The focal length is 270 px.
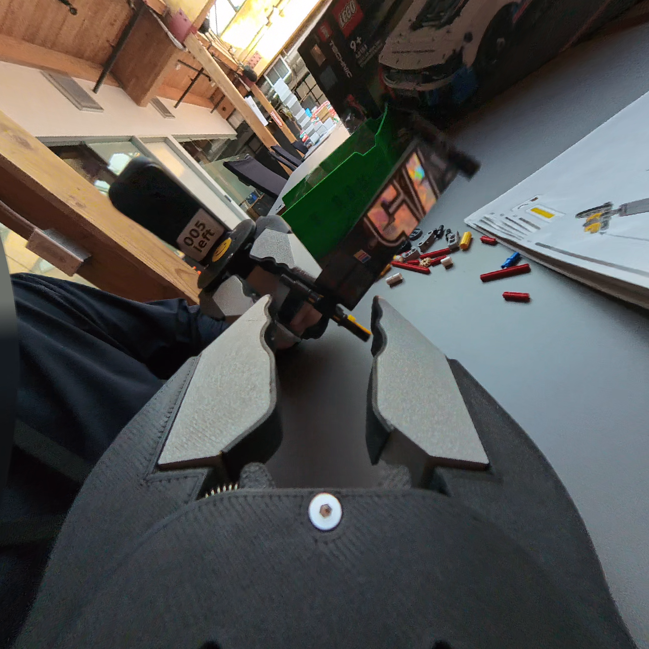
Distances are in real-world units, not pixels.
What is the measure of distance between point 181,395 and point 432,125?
2.042 feet

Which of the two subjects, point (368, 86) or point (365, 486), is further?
point (368, 86)

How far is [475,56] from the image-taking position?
417mm

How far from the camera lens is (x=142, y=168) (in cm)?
18.8

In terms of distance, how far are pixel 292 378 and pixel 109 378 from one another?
0.19 metres

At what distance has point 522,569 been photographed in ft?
0.14

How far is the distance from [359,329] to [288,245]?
70 millimetres

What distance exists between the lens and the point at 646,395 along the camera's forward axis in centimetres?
11.4

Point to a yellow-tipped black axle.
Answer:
[351,323]

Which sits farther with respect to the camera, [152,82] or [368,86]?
[152,82]

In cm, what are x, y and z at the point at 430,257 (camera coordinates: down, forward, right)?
(-6.8, 27.6, 10.7)

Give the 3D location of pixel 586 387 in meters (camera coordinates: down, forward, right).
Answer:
(0.030, 0.128, 0.124)

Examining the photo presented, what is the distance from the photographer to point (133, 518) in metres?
0.05

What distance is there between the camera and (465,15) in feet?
1.28

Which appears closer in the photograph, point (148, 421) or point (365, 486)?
point (148, 421)

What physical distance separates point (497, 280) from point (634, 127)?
0.513ft

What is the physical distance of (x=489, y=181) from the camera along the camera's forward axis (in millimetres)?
295

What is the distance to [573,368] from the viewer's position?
13.6 cm
